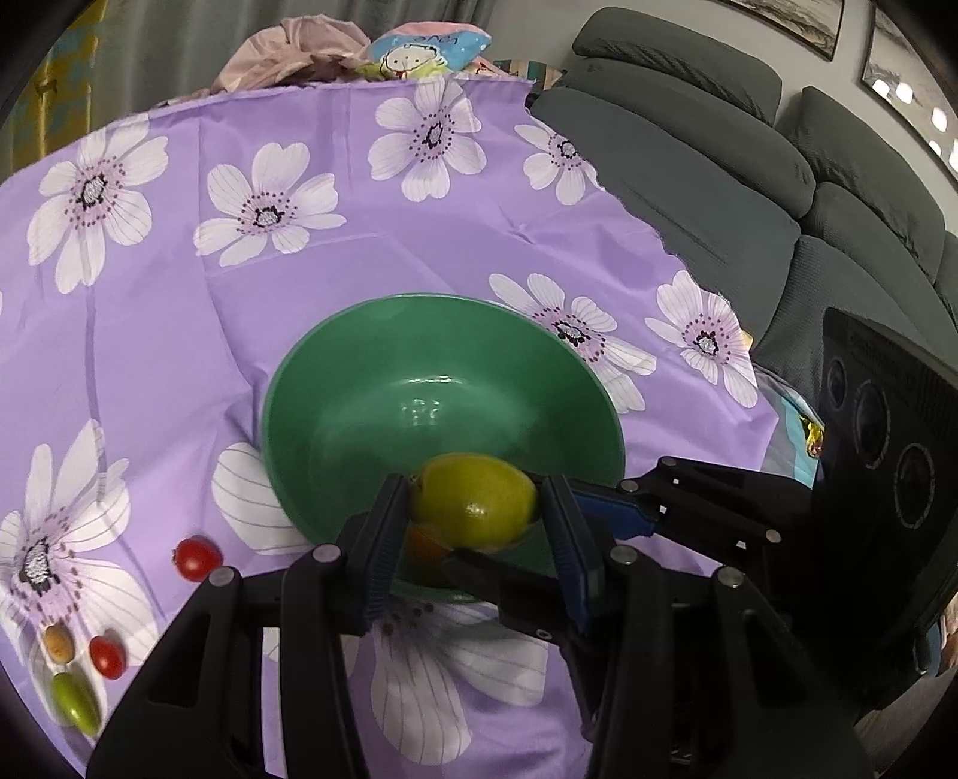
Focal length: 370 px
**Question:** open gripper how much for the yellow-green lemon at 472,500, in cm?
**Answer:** 4.0cm

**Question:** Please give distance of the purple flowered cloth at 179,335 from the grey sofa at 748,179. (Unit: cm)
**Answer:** 99.8cm

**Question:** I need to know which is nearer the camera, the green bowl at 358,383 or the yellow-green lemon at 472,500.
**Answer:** the yellow-green lemon

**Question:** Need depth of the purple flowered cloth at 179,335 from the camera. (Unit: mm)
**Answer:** 262mm

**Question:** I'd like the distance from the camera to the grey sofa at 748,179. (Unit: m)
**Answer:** 0.537m

